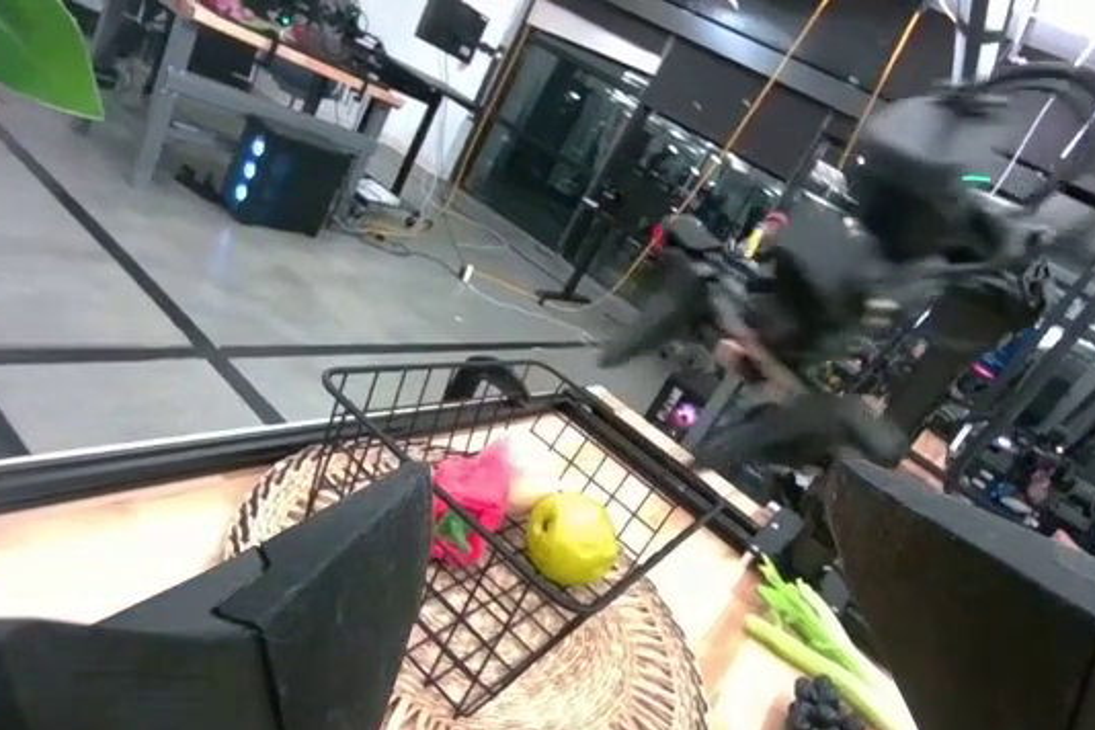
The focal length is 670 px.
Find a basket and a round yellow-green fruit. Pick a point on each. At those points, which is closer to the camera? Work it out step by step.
Basket: pixel (421, 411), depth ≈ 67.0 cm
Round yellow-green fruit: pixel (571, 525), depth ≈ 53.0 cm
Depths: 53.0 < 67.0
Answer: round yellow-green fruit
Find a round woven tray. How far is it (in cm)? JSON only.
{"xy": [612, 685], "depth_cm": 48.3}
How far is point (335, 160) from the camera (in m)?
3.249
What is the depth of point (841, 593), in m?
0.754
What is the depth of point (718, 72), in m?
4.383
